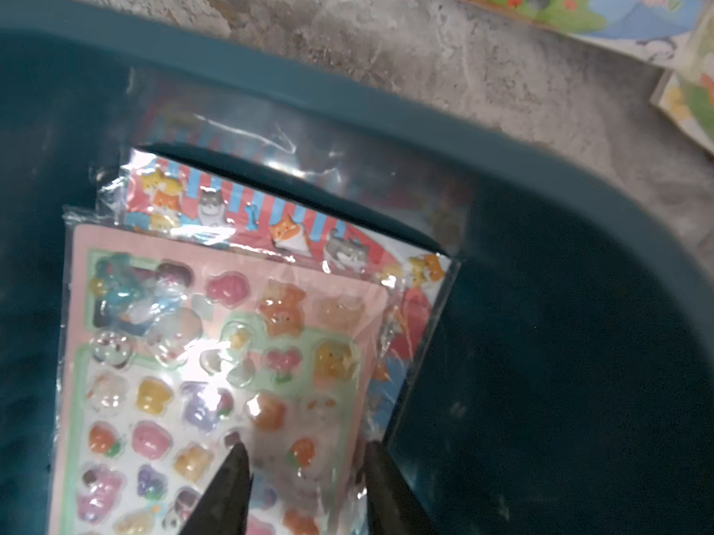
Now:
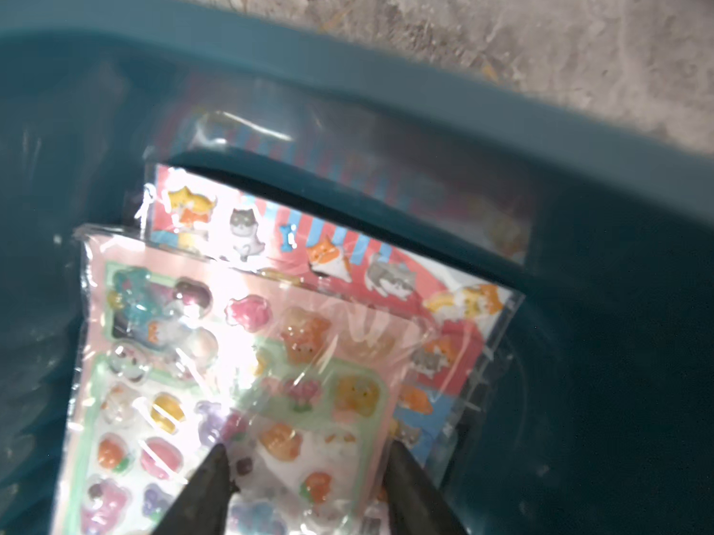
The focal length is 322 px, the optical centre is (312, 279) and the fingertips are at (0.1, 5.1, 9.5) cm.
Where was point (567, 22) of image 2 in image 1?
[427, 49]
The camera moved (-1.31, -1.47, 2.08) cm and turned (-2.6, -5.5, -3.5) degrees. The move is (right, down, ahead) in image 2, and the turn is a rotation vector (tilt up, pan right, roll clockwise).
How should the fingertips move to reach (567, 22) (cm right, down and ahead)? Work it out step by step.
Same point in image 1: (427, 49)
Lens distortion: small
Without the rotation = (427, 49) rotated by (2.6, 5.5, 3.5) degrees = (484, 25)
Parallax in x = 484 - 567 = -83 px
Pixels from centre = 484 - 312 = 172 px
Depth = (focal length * move right - pixels from centre * move ahead) / parallax = (322 * (-1.31) - 172 * 2.08) / (-83) = (-421.82 - 357.76) / (-83) = -779.58 / (-83) = 9.4 cm
Right of the camera: about 7.5 cm
Down from the camera: about -7.0 cm
From the fingertips = (right, down, depth) - fingertips = (7.5, -7.0, 9.4) - (0.1, 5.1, 9.5) = (7.4, -12.1, -0.1) cm
Between the fingers? no
